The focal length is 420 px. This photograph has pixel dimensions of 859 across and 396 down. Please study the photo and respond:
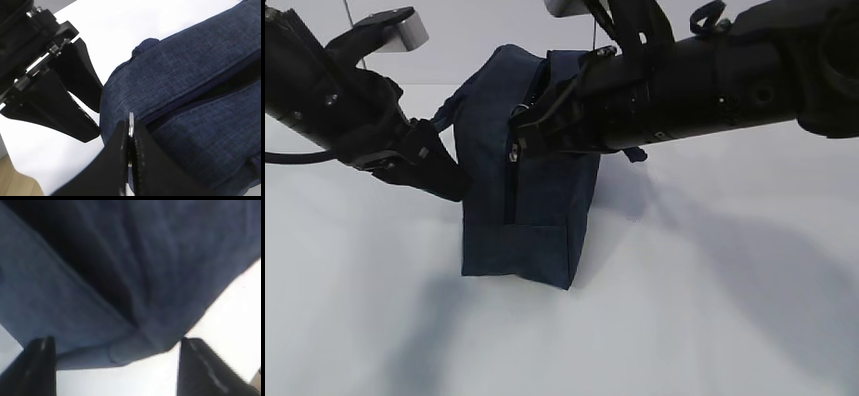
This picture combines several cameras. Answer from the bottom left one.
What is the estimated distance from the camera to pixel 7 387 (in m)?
0.09

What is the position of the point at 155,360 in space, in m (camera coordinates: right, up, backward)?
(0.017, -0.042, -0.288)

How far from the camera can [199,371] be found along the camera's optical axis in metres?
0.10

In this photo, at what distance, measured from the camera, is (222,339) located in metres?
0.31

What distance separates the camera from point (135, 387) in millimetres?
282

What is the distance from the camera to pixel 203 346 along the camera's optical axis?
4.49 inches

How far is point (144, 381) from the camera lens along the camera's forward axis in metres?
0.28

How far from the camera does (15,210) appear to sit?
12.0 centimetres

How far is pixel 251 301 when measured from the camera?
0.32 metres

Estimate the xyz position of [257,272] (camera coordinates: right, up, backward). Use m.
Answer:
(0.097, 0.020, -0.326)

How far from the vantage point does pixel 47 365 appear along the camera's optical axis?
0.343ft
